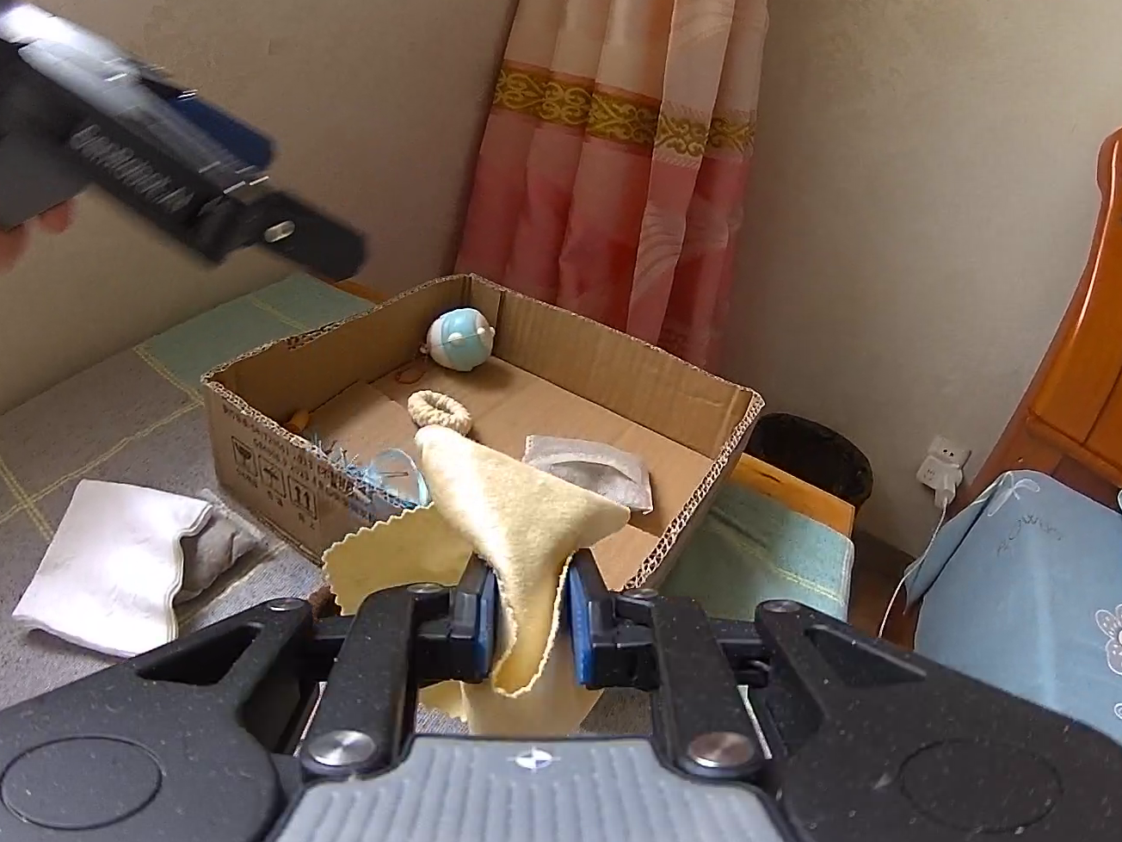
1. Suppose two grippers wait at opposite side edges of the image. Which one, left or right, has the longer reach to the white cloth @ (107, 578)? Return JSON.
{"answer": "right"}
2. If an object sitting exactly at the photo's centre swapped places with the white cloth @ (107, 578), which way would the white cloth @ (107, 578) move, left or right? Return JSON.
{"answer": "right"}
